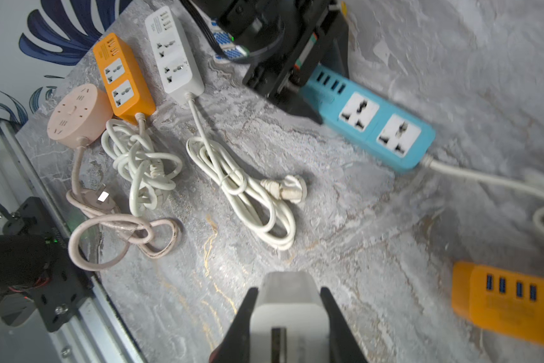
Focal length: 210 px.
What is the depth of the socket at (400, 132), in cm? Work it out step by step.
Physical size ≈ 3.6 cm
Edges: (389, 150), (408, 121)
Size in the image = √((408 − 389)² + (150 − 121)²) = 35 px
Depth = focal length × physical size / size in the image = 210 × 3.6 / 35 = 21.6 cm
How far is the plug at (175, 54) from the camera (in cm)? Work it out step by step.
Physical size ≈ 5.5 cm
Edges: (156, 62), (190, 49)
Size in the image = √((190 − 156)² + (62 − 49)²) = 36 px
Depth = focal length × physical size / size in the image = 210 × 5.5 / 36 = 32.1 cm
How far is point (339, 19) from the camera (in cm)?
20.5
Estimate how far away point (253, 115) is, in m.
0.311
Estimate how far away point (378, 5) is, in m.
0.316
